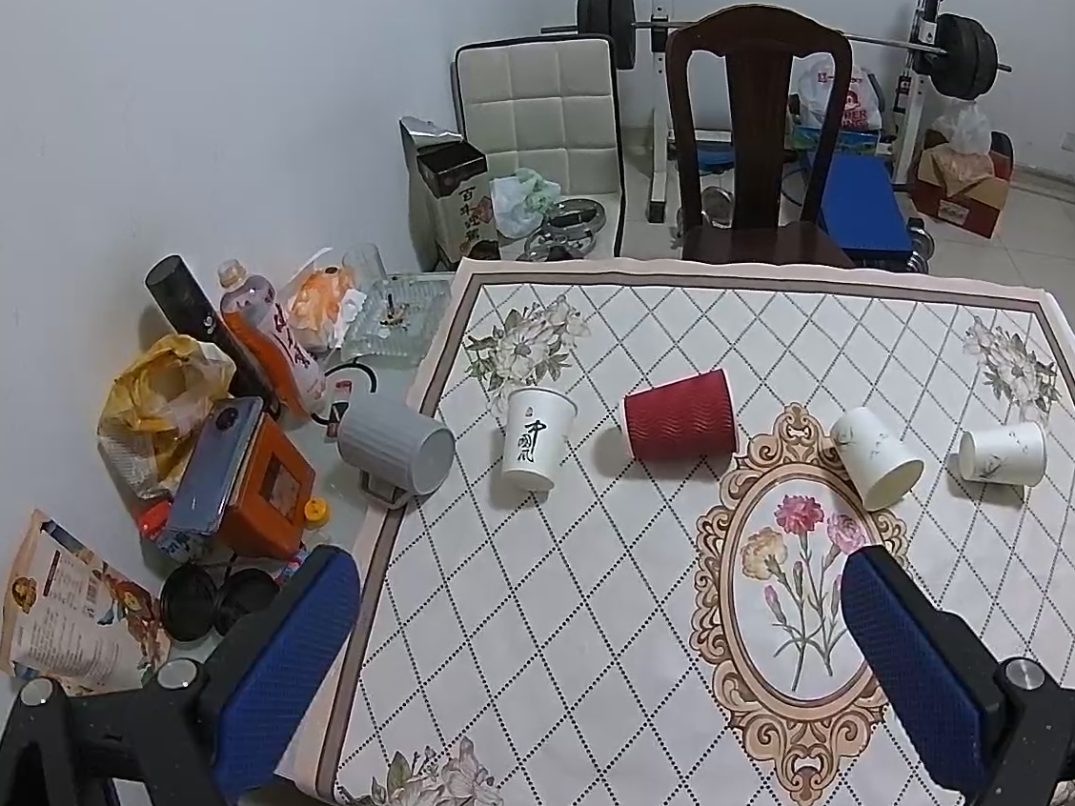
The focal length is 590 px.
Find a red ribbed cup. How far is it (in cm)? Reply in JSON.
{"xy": [679, 416], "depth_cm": 55.2}
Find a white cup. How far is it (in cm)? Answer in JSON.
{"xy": [877, 456], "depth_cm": 50.7}
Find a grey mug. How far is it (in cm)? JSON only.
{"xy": [395, 447], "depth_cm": 54.8}
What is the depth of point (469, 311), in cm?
77.4
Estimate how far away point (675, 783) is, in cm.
39.4
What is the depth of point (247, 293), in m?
0.547
